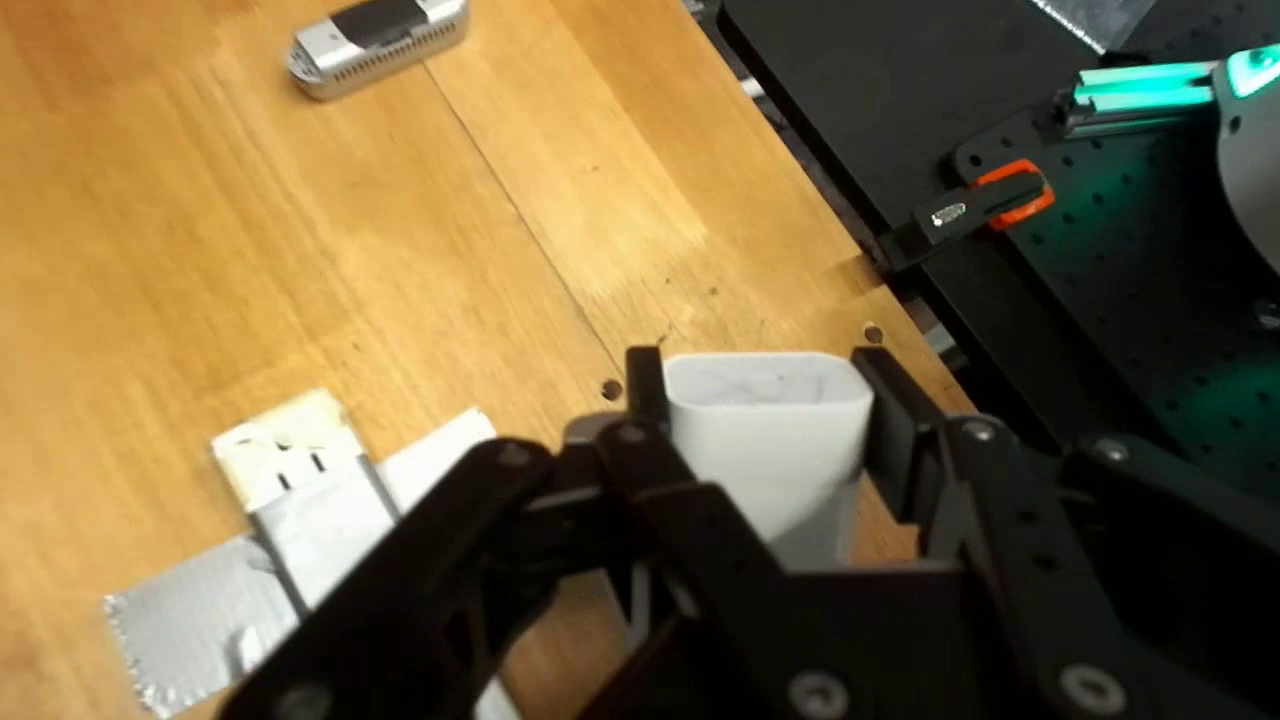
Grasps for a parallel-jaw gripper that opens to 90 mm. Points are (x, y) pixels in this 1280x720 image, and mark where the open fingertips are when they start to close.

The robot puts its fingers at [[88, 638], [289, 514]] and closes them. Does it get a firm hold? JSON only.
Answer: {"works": false, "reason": "finger_hits_object"}

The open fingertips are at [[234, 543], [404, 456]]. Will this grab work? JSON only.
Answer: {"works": true}

